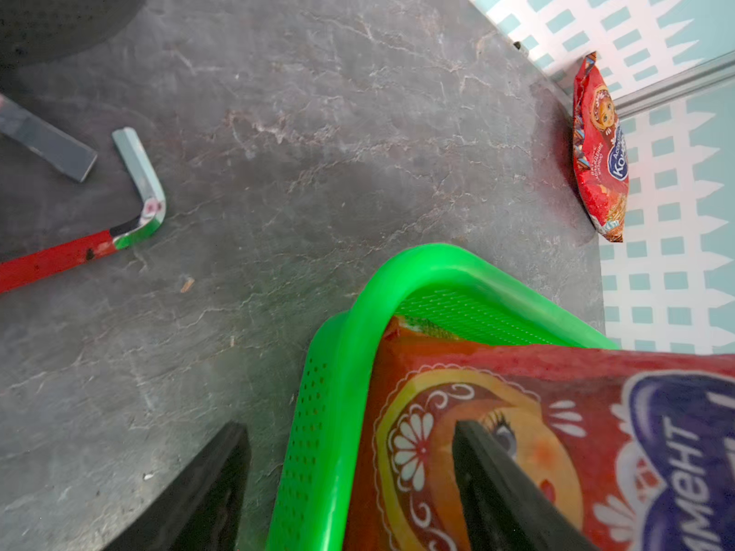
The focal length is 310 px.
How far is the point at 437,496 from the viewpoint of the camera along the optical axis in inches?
4.42

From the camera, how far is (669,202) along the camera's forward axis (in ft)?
2.055

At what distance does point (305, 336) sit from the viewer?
0.211 metres

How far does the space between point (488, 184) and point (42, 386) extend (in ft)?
1.356

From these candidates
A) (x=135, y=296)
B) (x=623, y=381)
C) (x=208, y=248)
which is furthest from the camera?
(x=208, y=248)

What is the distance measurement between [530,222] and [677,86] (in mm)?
460

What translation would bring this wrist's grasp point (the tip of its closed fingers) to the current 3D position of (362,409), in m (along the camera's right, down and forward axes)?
(0.005, 0.000, 0.023)

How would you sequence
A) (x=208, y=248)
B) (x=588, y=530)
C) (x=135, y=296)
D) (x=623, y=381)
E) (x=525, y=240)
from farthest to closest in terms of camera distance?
(x=525, y=240) > (x=208, y=248) > (x=135, y=296) > (x=623, y=381) > (x=588, y=530)

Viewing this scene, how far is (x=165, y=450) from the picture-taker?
0.505ft

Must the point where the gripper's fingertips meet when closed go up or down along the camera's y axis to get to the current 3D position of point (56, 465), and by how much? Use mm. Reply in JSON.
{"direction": "down", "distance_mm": 30}

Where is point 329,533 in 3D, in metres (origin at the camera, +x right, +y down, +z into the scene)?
(-0.013, 0.082, 0.106)

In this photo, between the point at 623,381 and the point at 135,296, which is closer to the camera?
the point at 623,381

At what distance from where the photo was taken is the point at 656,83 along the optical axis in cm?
62.0

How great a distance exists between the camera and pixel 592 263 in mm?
603

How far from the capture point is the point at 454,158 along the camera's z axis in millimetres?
340

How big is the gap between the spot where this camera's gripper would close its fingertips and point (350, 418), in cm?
1.9

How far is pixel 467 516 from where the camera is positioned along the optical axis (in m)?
0.090

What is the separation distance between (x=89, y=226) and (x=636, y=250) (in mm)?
851

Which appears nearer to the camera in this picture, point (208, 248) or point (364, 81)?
point (208, 248)

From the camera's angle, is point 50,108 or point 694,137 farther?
point 694,137

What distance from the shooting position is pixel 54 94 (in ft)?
0.436

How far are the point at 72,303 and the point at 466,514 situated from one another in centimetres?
17.7

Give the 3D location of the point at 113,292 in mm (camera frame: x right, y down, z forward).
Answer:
(-126, 8, 143)

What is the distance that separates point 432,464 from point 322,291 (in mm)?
130

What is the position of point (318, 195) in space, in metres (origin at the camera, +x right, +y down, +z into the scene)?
(-0.037, -0.056, 0.224)

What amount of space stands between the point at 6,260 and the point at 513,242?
1.478 ft

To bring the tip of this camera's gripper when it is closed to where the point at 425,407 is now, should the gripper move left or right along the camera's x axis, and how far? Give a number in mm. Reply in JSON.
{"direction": "right", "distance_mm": 30}
